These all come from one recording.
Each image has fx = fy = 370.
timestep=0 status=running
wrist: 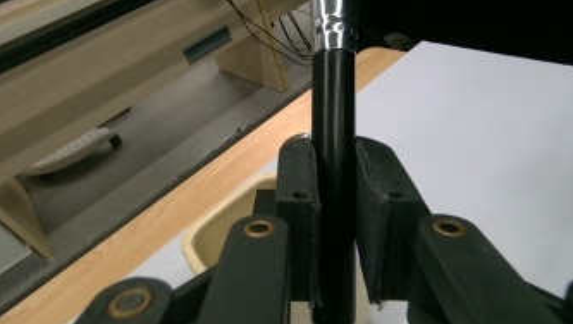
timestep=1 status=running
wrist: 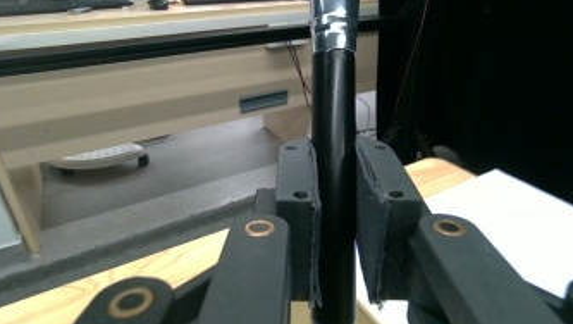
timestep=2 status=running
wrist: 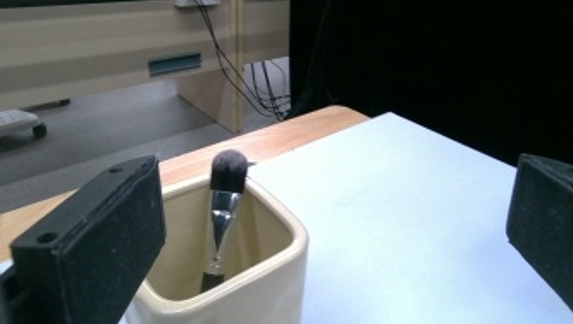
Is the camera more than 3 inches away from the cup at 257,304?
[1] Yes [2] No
1
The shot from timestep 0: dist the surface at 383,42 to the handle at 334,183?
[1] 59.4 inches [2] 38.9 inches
1
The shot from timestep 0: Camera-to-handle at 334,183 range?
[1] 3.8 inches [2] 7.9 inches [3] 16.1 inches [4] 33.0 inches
1
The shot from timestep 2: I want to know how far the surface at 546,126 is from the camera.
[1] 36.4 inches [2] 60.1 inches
1
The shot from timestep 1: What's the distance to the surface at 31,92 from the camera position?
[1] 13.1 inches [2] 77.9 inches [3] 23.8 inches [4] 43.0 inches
4
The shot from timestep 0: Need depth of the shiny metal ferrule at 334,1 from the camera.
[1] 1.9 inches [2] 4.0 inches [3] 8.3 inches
2
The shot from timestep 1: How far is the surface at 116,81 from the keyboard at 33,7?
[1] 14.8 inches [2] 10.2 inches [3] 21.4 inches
1
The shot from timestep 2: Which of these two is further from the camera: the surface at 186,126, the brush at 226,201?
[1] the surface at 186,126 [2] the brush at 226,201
1
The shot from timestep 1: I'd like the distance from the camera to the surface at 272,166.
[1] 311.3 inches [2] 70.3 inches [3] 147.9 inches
2
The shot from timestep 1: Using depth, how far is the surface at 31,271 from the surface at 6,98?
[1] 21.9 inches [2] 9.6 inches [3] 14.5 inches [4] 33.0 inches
1
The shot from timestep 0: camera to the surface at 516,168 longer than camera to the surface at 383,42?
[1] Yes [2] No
2
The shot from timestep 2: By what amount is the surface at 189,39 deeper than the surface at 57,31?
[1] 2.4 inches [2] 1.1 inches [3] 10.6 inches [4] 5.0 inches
3
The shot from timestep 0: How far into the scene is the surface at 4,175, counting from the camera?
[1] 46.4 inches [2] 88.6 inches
1
